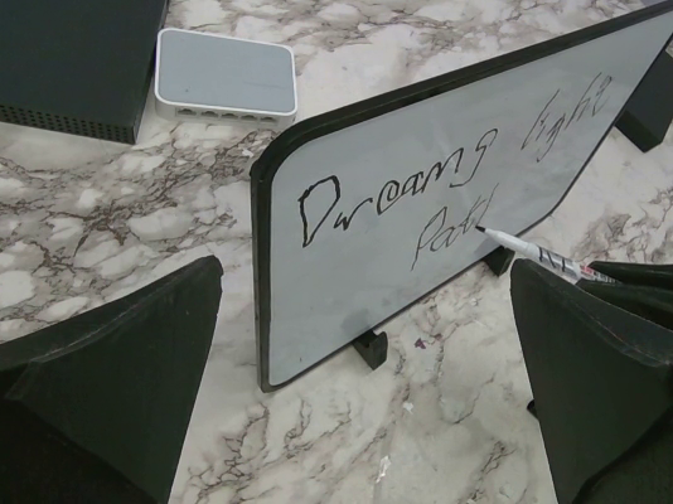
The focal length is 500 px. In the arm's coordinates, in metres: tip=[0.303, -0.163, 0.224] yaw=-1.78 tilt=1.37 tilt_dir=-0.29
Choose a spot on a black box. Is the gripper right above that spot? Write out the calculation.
Black box: pixel (76, 18)
Spot straight below the gripper: (280, 354)
Offset right in the picture ≈ -0.160 m
Offset up in the picture ≈ 0.224 m
Picture right, in the arm's axes = (cos(yaw), sin(yaw)) = (cos(-1.78), sin(-1.78)) = (-0.208, -0.978)
Picture up, in the arm's axes = (-sin(yaw), cos(yaw)) = (0.978, -0.208)
Move = offset right × picture right + offset up × picture up = -0.160 × (-0.208, -0.978) + 0.224 × (0.978, -0.208) = (0.252, 0.110) m
Target = tip + move = (0.303, -0.163) + (0.252, 0.110) = (0.555, -0.053) m
Distance to move = √(0.252² + 0.110²) = 0.275 m
Lined up (within 0.02 m)? 0.275 ≥ 0.02, so no
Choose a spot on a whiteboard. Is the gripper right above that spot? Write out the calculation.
Whiteboard: pixel (373, 192)
Spot straight below the gripper: (280, 354)
Offset right in the picture ≈ 0.014 m
Offset up in the picture ≈ 0.048 m
Picture right, in the arm's axes = (cos(yaw), sin(yaw)) = (cos(-1.78), sin(-1.78)) = (-0.208, -0.978)
Picture up, in the arm's axes = (-sin(yaw), cos(yaw)) = (0.978, -0.208)
Move = offset right × picture right + offset up × picture up = 0.014 × (-0.208, -0.978) + 0.048 × (0.978, -0.208) = (0.044, -0.024) m
Target = tip + move = (0.303, -0.163) + (0.044, -0.024) = (0.347, -0.187) m
Distance to move = √(0.044² + (-0.024)²) = 0.050 m
Lined up (within 0.02 m)? 0.050 ≥ 0.02, so no
